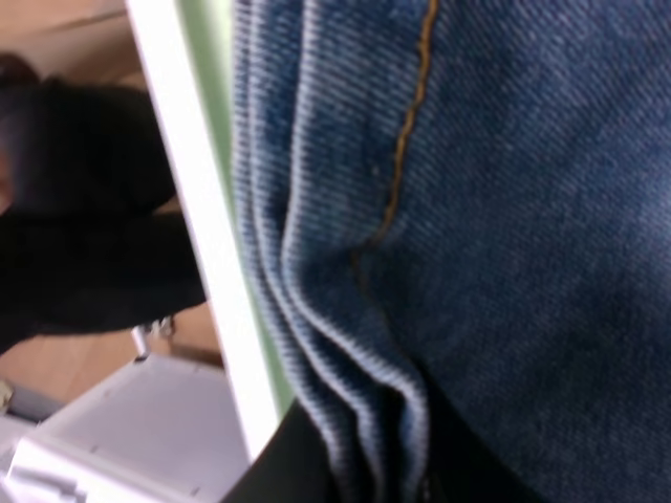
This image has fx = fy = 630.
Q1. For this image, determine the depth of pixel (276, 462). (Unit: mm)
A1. 87 millimeters

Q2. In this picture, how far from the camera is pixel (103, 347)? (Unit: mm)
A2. 2144 millimeters

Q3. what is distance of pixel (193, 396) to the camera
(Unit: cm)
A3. 180.1 centimeters

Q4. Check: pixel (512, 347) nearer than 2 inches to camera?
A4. no

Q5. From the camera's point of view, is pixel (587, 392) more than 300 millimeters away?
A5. no

